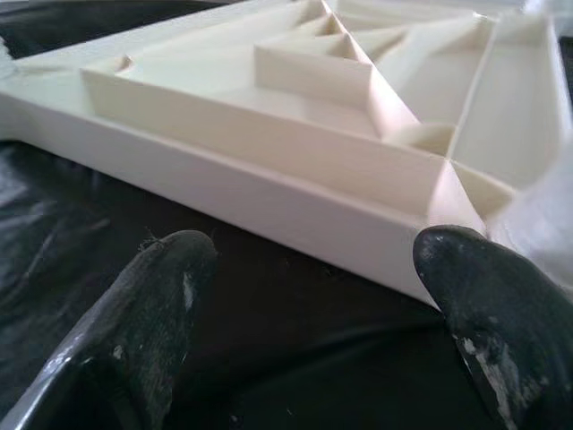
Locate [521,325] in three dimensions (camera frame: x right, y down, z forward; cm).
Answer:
(4.0, 2.0, 6.1)

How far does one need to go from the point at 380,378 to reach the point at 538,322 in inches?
2.83

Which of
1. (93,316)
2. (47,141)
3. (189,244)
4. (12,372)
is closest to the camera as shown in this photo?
(93,316)

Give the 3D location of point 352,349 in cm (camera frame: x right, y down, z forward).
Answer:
(2.3, 5.0, 12.8)

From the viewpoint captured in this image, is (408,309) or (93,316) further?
(408,309)

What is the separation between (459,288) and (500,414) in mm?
24

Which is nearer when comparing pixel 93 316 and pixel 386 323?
pixel 93 316

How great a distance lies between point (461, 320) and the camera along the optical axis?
0.252ft

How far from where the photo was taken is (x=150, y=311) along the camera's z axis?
6.6 centimetres

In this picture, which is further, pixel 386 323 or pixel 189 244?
pixel 386 323

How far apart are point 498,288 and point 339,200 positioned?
6.9 cm

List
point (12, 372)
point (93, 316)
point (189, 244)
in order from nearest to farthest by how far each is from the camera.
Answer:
1. point (93, 316)
2. point (189, 244)
3. point (12, 372)

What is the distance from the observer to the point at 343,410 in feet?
0.37

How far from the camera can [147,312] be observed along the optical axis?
6.5cm

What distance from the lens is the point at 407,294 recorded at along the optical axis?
139 mm

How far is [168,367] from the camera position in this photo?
0.07 metres

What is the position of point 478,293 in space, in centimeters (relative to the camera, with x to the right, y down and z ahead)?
(3.8, 1.7, 7.2)

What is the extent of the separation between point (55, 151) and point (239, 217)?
0.14m

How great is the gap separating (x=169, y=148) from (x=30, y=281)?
0.08 meters

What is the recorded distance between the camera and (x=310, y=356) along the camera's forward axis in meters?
0.13

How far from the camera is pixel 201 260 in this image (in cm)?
8.8

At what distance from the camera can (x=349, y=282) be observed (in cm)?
14.9

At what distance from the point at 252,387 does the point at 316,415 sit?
0.02 meters
